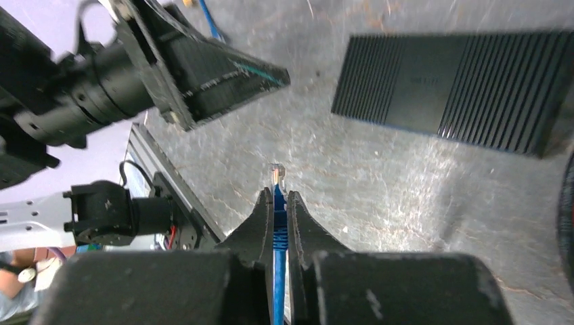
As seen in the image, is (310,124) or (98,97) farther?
(310,124)

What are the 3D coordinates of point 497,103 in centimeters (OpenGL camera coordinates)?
(12.0, 3.4, -16.4)

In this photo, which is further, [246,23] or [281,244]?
[246,23]

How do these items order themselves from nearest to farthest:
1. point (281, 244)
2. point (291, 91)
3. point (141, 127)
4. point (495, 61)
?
point (281, 244) < point (495, 61) < point (291, 91) < point (141, 127)

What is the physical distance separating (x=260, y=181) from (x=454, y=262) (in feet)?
1.047

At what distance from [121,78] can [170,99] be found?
0.050 meters

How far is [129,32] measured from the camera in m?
0.198

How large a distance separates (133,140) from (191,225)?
34.4 centimetres

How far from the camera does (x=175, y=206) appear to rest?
1.588ft

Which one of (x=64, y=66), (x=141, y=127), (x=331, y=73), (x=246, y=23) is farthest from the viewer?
(x=141, y=127)

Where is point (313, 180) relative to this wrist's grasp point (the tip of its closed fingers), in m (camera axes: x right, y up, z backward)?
(0.028, 0.000, -0.142)

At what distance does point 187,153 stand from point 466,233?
16.38 inches

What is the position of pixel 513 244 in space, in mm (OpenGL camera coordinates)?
(139, -49, -177)

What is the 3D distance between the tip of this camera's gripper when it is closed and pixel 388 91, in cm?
12.1

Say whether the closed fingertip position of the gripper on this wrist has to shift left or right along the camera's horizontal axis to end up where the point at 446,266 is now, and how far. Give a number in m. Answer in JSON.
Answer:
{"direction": "right", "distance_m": 0.019}

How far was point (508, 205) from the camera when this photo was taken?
0.179 m

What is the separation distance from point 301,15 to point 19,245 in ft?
1.418

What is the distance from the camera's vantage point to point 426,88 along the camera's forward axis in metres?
0.192

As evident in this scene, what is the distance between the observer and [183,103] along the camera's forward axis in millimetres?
205

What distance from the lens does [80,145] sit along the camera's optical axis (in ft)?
0.869

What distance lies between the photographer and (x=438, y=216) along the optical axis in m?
0.207

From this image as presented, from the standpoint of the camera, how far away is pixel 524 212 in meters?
0.173

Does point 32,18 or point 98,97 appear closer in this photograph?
point 98,97

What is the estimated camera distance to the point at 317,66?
29.6cm

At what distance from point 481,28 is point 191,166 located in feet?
1.354

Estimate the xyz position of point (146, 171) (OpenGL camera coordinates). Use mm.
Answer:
(-290, -17, -606)

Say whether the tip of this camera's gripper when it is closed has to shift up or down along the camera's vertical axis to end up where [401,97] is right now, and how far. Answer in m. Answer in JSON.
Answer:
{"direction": "up", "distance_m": 0.063}
